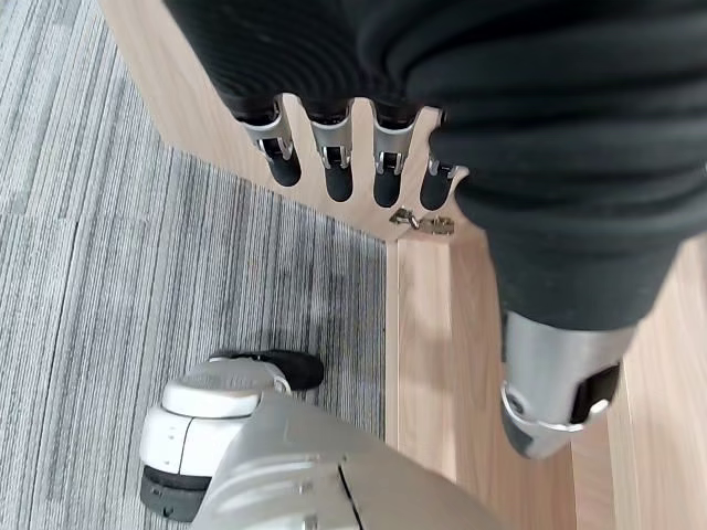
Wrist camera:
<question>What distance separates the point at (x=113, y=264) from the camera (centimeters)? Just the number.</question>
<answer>54.4</answer>
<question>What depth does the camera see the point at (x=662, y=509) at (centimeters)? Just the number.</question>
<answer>22.6</answer>
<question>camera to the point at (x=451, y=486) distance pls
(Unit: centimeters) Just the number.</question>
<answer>16.1</answer>
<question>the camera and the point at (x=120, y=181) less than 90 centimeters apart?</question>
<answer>Yes.</answer>
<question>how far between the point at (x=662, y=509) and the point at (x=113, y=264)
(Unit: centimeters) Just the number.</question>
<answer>69.0</answer>
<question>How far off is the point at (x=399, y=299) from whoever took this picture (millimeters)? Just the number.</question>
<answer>593</answer>
